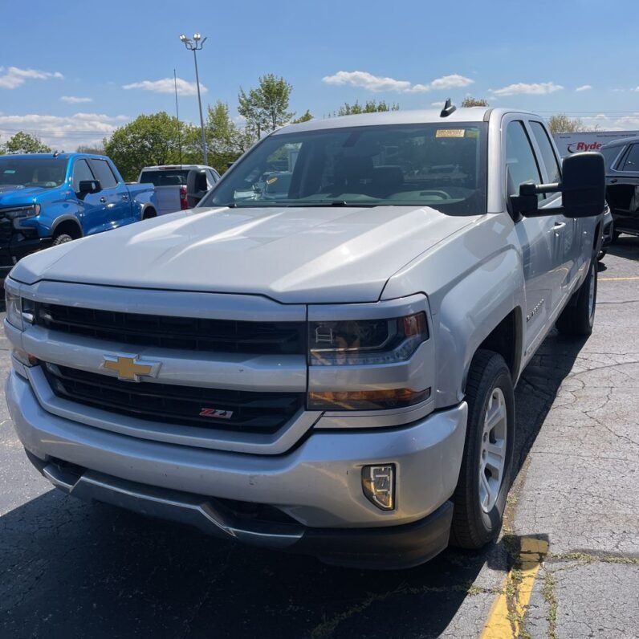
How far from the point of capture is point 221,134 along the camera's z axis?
48906 millimetres

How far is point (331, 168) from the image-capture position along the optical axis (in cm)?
381

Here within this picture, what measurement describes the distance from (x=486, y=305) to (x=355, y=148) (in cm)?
161

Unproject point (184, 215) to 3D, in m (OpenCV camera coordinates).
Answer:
(-0.73, -0.56, 3.57)

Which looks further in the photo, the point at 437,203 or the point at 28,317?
the point at 437,203

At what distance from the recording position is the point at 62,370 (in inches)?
102

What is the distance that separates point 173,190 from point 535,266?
36.5 ft

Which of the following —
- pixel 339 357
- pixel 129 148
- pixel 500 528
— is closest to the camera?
pixel 339 357

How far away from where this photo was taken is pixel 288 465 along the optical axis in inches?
82.2

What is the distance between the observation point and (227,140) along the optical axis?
4872 centimetres

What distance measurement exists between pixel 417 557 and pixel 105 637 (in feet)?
3.90

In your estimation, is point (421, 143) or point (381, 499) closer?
point (381, 499)

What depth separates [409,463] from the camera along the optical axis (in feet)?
6.80

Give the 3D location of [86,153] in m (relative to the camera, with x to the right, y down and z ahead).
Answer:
(-3.69, -2.62, 10.43)

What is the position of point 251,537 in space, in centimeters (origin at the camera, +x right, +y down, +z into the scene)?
(-23, 73, 220)

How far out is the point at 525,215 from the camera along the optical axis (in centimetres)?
330

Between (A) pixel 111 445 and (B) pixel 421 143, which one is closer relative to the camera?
(A) pixel 111 445

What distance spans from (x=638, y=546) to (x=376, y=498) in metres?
1.48

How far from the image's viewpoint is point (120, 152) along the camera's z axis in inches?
2050

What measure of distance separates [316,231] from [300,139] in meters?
1.58

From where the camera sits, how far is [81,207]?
31.4ft

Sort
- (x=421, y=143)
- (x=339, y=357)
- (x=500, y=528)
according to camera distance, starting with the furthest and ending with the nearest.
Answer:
(x=421, y=143)
(x=500, y=528)
(x=339, y=357)

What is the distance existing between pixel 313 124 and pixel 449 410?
8.74ft
